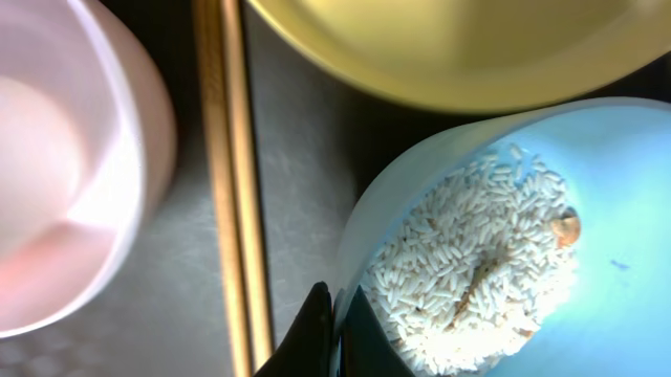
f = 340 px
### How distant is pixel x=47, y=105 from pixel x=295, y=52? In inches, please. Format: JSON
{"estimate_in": 3.9}

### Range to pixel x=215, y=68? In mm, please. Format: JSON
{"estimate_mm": 125}

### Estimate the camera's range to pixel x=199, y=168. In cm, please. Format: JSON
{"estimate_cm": 13.7}

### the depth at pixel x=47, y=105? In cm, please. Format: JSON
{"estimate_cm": 13.1}

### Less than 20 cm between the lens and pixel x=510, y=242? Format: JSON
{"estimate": true}

